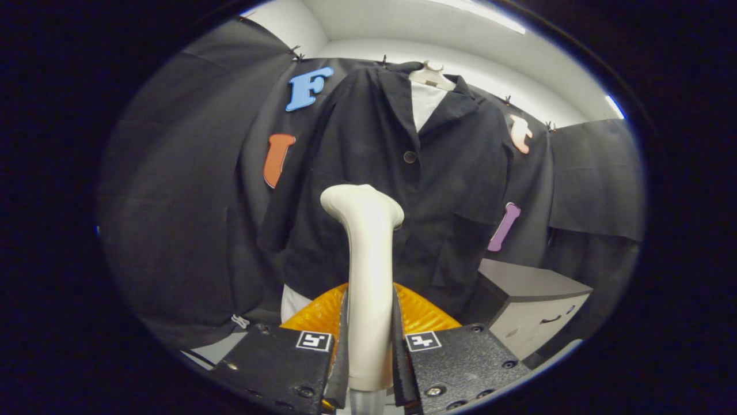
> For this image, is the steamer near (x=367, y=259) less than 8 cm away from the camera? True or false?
False.
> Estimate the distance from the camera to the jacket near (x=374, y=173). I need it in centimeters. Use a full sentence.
Judging by eye, the jacket near (x=374, y=173) is 30.2 cm from the camera.
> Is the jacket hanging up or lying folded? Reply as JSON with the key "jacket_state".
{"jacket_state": "hanging up"}
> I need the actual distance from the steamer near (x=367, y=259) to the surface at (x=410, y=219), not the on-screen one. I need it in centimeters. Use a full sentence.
Going straight from the steamer near (x=367, y=259) to the surface at (x=410, y=219) covers 18.1 cm.
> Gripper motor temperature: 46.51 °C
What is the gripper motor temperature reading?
46.51 °C
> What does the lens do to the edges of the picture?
Fisheye distortion with black edges
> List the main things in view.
Jacket, hanger, white handheld tool, gripper, letters, cabinet, dark curtains
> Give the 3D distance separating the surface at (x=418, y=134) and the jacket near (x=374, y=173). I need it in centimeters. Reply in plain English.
Straight-line distance, the surface at (x=418, y=134) to the jacket near (x=374, y=173): 11.6 cm.
